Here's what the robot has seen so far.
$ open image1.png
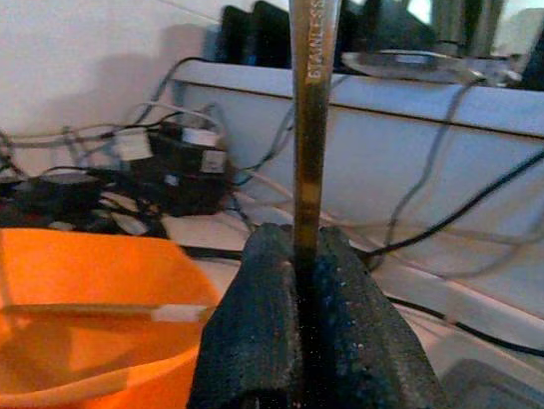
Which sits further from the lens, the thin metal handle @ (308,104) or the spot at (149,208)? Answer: the spot at (149,208)
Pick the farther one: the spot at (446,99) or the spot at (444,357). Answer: the spot at (446,99)
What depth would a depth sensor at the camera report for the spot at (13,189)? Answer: 0.47 metres
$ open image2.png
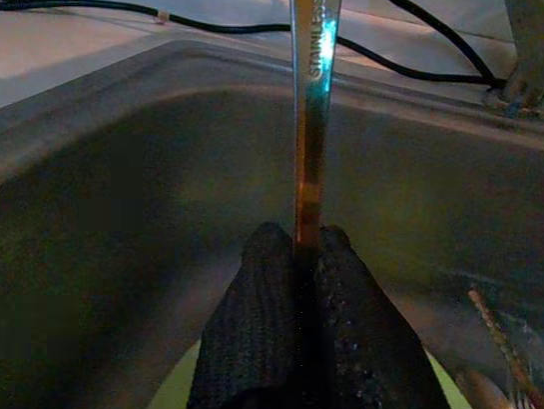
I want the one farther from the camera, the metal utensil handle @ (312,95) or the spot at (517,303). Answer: the spot at (517,303)
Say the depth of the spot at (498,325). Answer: 0.31 metres
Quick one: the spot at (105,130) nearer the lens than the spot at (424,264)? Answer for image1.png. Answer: nope
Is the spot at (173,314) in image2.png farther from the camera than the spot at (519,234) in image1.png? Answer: nope
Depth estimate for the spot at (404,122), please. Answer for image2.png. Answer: 0.27 metres
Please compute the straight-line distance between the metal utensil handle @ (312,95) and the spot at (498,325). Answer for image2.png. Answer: 0.31 metres
